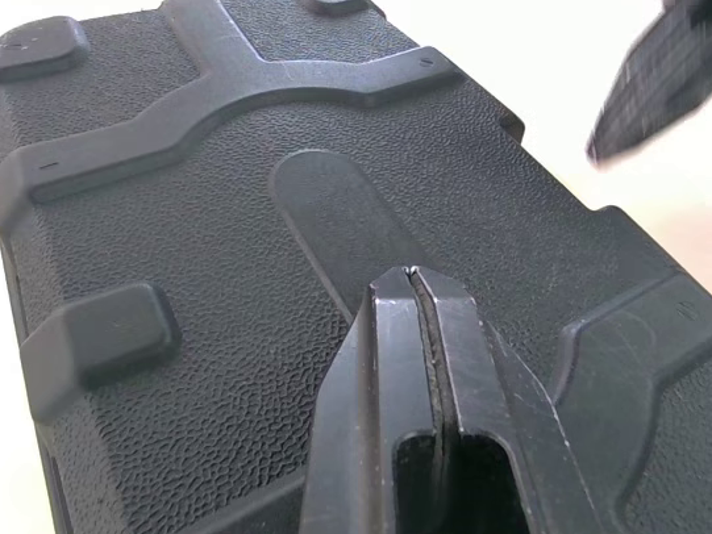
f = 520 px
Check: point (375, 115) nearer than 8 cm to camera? nope
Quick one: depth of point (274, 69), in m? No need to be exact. Estimated at 0.15 m.
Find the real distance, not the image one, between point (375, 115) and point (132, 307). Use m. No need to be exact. Somewhere around 0.08 m.
